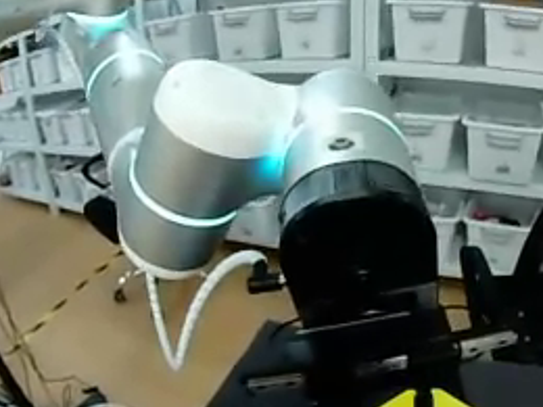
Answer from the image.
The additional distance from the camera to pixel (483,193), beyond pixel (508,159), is 1.2ft.
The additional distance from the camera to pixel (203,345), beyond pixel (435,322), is 5.0ft.
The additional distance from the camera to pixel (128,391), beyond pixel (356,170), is 4.5ft.
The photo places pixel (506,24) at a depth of 4.0ft.
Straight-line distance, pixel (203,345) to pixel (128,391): 1.2ft.
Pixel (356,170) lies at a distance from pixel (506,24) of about 4.6ft.
